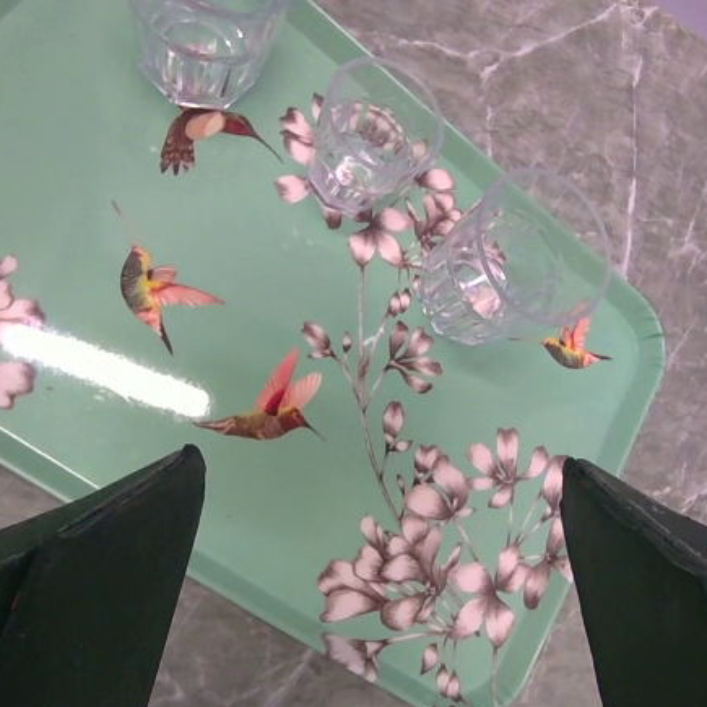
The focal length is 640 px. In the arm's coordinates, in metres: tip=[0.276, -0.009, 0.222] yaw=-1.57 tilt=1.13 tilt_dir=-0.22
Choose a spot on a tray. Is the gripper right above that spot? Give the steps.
Tray: pixel (23, 104)
Spot straight below the gripper: (233, 496)
Error right in the picture ≈ -0.118 m
Error up in the picture ≈ 0.193 m
Picture right, in the arm's axes = (cos(yaw), sin(yaw)) = (cos(-1.57), sin(-1.57)) = (0.001, -1.000)
Picture up, in the arm's axes = (-sin(yaw), cos(yaw)) = (1.000, 0.001)
Move = error right × picture right + error up × picture up = -0.118 × (0.001, -1.000) + 0.193 × (1.000, 0.001) = (0.193, 0.118) m
New position = tip + move = (0.276, -0.009) + (0.193, 0.118) = (0.469, 0.109) m
Length of the move = √(0.193² + 0.118²) = 0.226 m
Lined up (within 0.02 m)? 0.226 ≥ 0.02, so no
